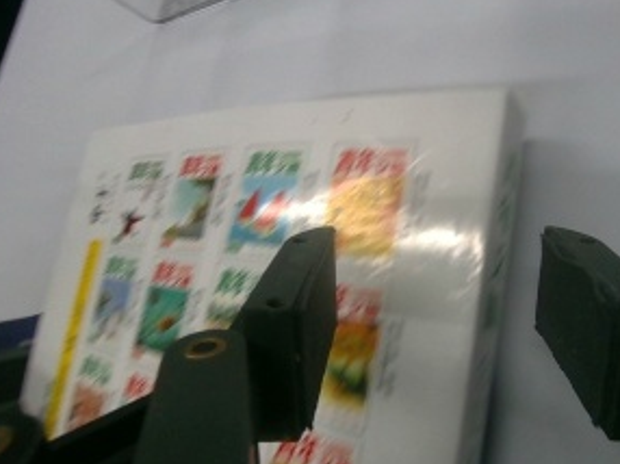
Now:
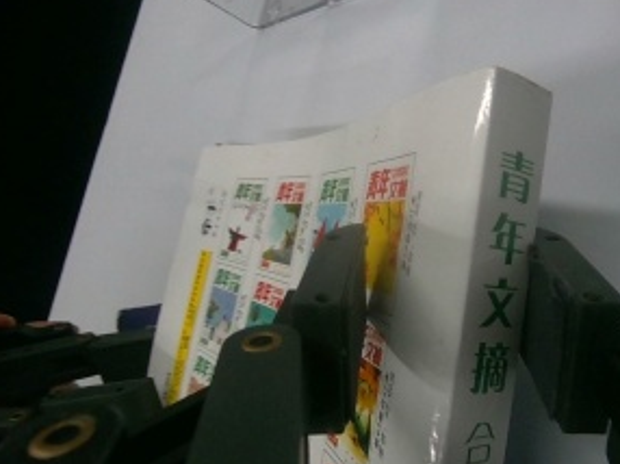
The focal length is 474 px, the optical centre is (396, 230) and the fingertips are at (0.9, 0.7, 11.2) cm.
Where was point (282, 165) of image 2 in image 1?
[189, 139]
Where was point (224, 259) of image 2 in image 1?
[116, 245]
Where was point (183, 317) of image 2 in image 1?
[67, 318]
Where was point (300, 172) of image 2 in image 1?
[213, 143]
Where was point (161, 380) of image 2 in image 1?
[39, 393]
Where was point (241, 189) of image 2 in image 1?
[137, 169]
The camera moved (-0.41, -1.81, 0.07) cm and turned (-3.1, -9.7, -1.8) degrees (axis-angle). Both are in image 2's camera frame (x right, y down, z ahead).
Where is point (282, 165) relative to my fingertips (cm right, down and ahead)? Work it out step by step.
Same point in image 1: (189, 139)
Lens distortion: small
Without the rotation = (189, 139) rotated by (3.1, 9.7, 1.8) degrees = (280, 113)
Disparity in y = 113 - 165 = -52 px
Pixels from centre = 113 - 230 = -117 px
Depth = (focal length * move down - pixels from centre * move ahead) / disparity = (474 * (-1.81) - (-117) * 0.07) / (-52) = (-857.94 - (-8.19)) / (-52) = -849.75 / (-52) = 16.3 cm
Right of the camera = (x - centre x) * depth / focal length = (282 - 396) * 16.3 / 474 = -3.9 cm
Down from the camera = (y - centre y) * depth / focal length = (165 - 230) * 16.3 / 474 = -2.2 cm
From the fingertips = (right, down, depth) - fingertips = (-3.9, -2.2, 16.3) - (0.9, 0.7, 11.2) = (-4.8, -2.9, 5.1) cm
Would closing now pinch that exact spot? no
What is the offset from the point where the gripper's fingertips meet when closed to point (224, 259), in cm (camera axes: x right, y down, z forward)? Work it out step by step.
Same point in image 1: (116, 245)
Lens distortion: small
Without the rotation = (116, 245) rotated by (3.1, 9.7, 1.8) degrees = (215, 212)
Disparity in y = 212 - 259 = -47 px
Pixels from centre = 212 - 230 = -18 px
Depth = (focal length * move down - pixels from centre * move ahead) / disparity = (474 * (-1.81) - (-18) * 0.07) / (-47) = (-857.94 - (-1.26)) / (-47) = -856.68 / (-47) = 18.2 cm
Right of the camera = (x - centre x) * depth / focal length = (224 - 396) * 18.2 / 474 = -6.6 cm
Down from the camera = (y - centre y) * depth / focal length = (259 - 230) * 18.2 / 474 = 1.1 cm
From the fingertips = (right, down, depth) - fingertips = (-6.6, 1.1, 18.2) - (0.9, 0.7, 11.2) = (-7.5, 0.4, 7.0) cm
Would closing now pinch that exact spot? no
